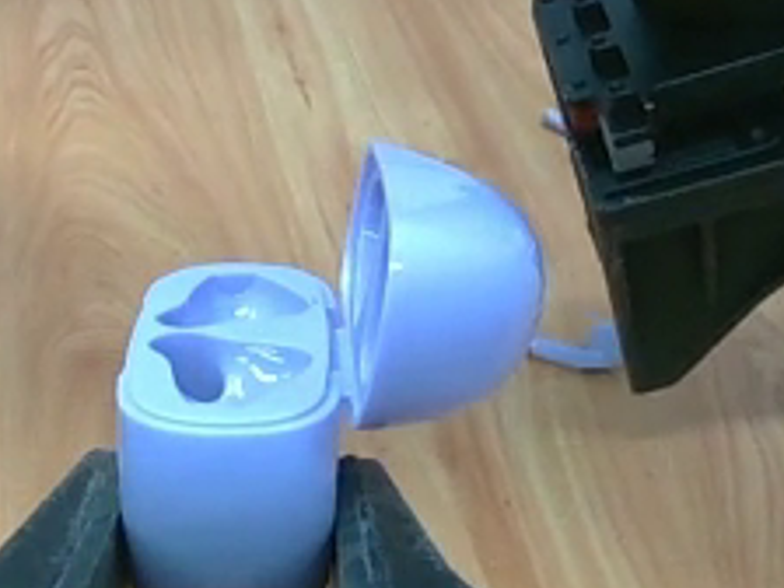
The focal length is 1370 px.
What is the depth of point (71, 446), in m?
0.371
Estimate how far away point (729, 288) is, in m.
0.337
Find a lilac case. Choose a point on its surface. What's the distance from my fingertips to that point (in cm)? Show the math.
Where the fingertips would meet: pixel (235, 489), depth ≈ 14.9 cm
Lilac case: pixel (246, 372), depth ≈ 12.5 cm
Forward = object depth − fingertip depth = 12.5 − 14.9 = -2.4 cm
Right of the fingertips ≈ 0.2 cm
Down from the fingertips ≈ -1.4 cm
Distance = √(forward² + right² + down²) = √((-2.4)² + 0.2² + (-1.4)²) = 2.8 cm
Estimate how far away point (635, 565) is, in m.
0.362
